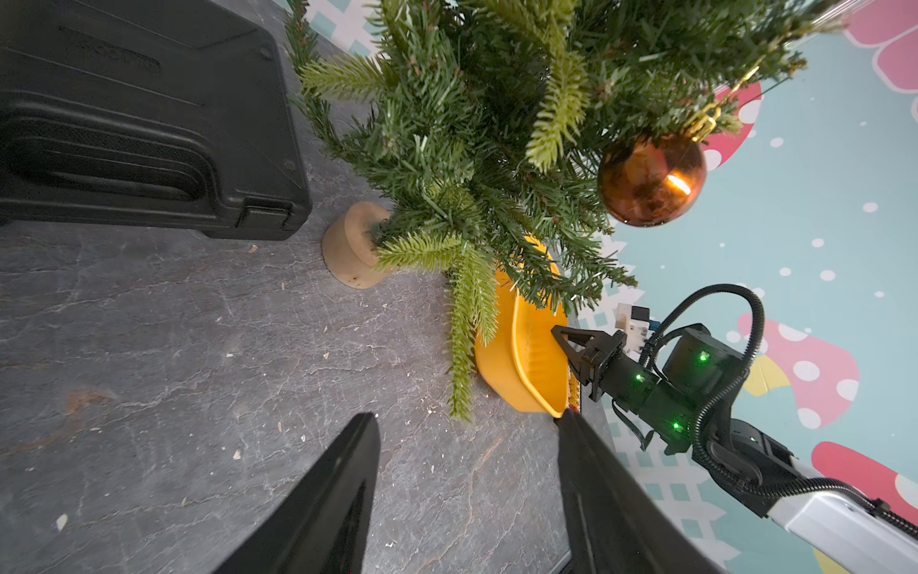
The alignment correction needed for the tiny dark red bauble at (x=651, y=178) in the tool frame is 0.088 m right and 0.060 m up.
The approach depth from the fingertips to the tiny dark red bauble at (x=651, y=178) is about 0.090 m.
